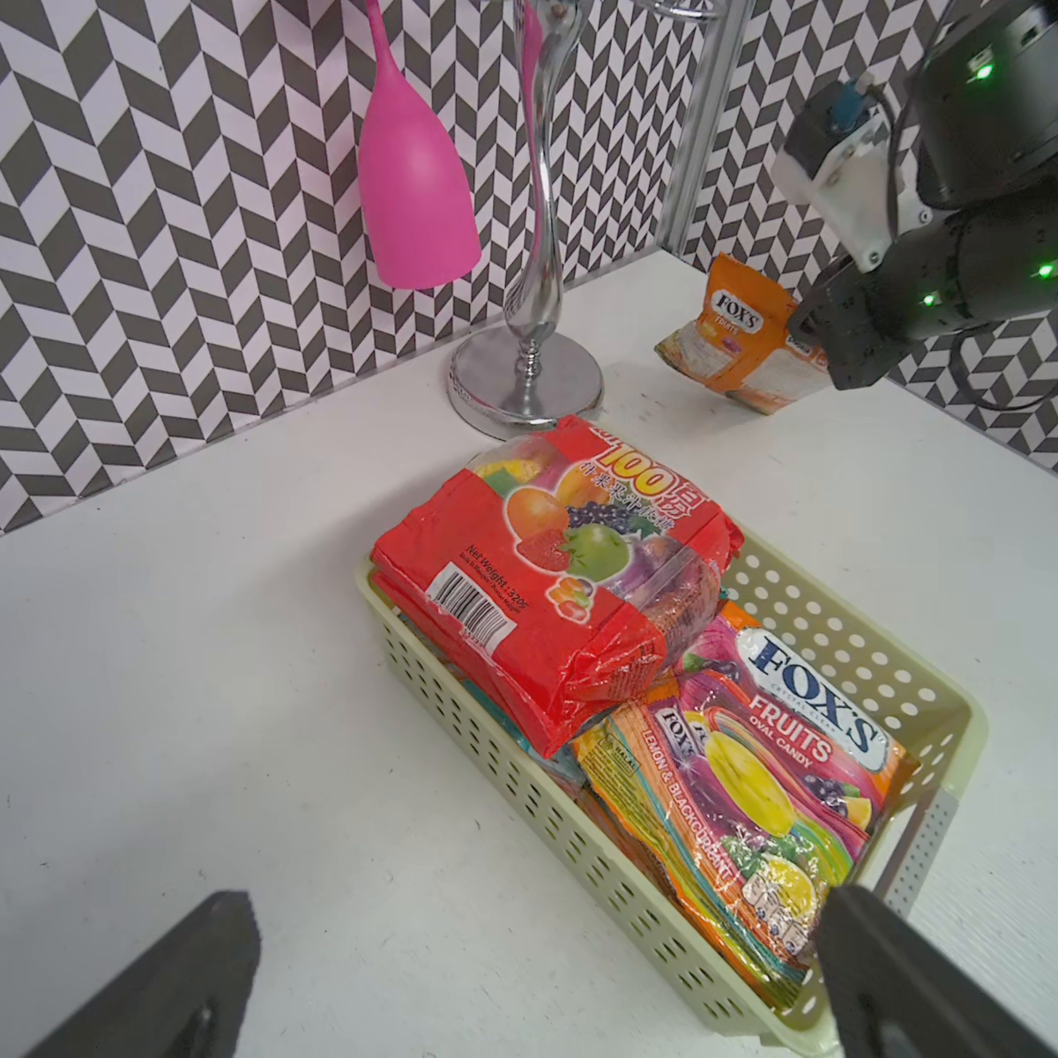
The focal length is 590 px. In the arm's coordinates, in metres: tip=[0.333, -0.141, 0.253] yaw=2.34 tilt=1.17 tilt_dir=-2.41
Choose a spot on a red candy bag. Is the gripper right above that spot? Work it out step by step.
Red candy bag: pixel (555, 567)
Going straight down, the gripper lands at: (460, 1026)
Error right in the picture ≈ 0.040 m
Error up in the picture ≈ 0.175 m
Picture right, in the arm's axes = (cos(yaw), sin(yaw)) = (cos(2.34), sin(2.34)) = (-0.696, 0.718)
Picture up, in the arm's axes = (-sin(yaw), cos(yaw)) = (-0.718, -0.696)
Move = error right × picture right + error up × picture up = 0.040 × (-0.696, 0.718) + 0.175 × (-0.718, -0.696) = (-0.153, -0.093) m
Goal = tip + move = (0.333, -0.141) + (-0.153, -0.093) = (0.180, -0.234) m
Length of the move = √((-0.153)² + (-0.093)²) = 0.179 m
Lined up (within 0.02 m)? 0.179 ≥ 0.02, so no
